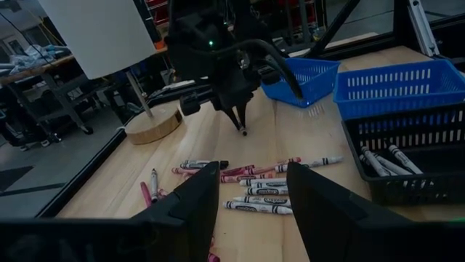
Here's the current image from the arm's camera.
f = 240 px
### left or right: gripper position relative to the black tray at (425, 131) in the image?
left

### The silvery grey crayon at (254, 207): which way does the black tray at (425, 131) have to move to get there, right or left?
left

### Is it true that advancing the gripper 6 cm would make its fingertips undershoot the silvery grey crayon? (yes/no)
yes

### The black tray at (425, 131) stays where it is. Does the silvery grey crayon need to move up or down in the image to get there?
up

